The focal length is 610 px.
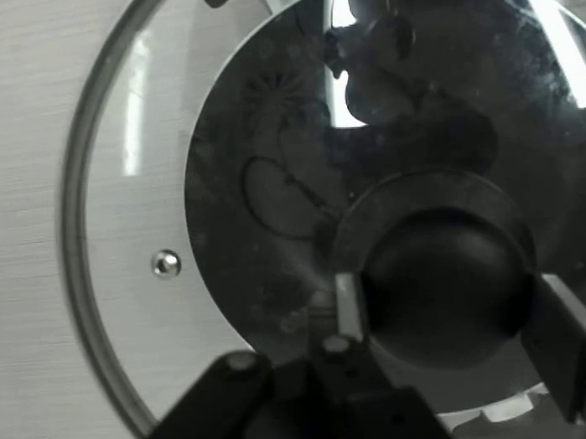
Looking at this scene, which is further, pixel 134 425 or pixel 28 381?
pixel 28 381

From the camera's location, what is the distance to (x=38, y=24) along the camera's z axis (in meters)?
0.440

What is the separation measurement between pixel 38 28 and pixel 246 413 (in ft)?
1.346

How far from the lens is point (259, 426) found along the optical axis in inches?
4.33

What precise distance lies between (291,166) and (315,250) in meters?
0.031

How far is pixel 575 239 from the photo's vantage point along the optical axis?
20.8 cm

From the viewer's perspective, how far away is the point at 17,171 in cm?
48.1

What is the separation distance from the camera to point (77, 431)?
556 millimetres

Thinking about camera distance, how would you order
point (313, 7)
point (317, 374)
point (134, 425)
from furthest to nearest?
point (134, 425) > point (313, 7) > point (317, 374)

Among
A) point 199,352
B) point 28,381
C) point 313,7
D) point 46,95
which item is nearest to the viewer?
point 313,7

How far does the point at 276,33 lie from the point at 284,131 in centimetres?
3.2

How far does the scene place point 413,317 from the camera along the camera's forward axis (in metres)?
0.163

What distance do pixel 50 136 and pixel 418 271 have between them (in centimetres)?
37.7

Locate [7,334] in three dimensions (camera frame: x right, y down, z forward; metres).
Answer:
(-0.242, 0.099, 0.536)

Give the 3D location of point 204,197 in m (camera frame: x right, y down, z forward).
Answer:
(-0.031, -0.008, 0.220)

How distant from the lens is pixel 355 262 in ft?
0.556

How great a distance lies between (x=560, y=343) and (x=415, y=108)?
0.314 feet

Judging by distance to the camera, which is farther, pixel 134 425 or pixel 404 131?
pixel 134 425

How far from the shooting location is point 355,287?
0.153 meters

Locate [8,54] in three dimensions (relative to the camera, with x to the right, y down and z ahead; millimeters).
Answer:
(-199, -116, 452)

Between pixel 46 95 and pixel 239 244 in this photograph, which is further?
pixel 46 95

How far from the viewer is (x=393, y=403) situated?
9.8 cm

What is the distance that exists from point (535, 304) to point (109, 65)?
158 millimetres
